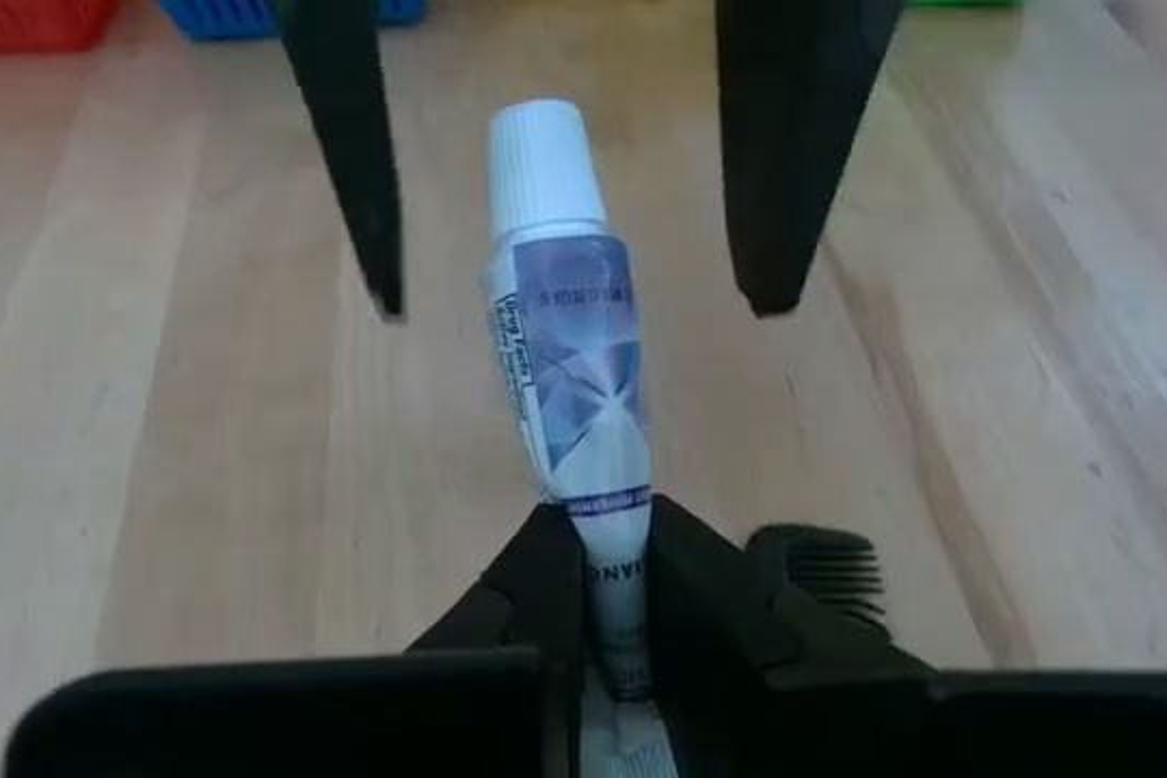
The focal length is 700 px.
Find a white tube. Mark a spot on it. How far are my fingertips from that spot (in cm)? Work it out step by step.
Where the fingertips would meet: at (611, 520), depth: about 11.0 cm
White tube: at (556, 279), depth: about 9.3 cm
Forward = object depth - fingertip depth = 9.3 - 11.0 = -1.7 cm
Right of the fingertips: about -0.9 cm
Down from the fingertips: about -3.5 cm
Distance = sqrt(forward^2 + right^2 + down^2) = sqrt((-1.7)^2 + (-0.9)^2 + (-3.5)^2) = 4.0 cm
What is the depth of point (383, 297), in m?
0.096
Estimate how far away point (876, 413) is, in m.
0.172
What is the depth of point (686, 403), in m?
0.175
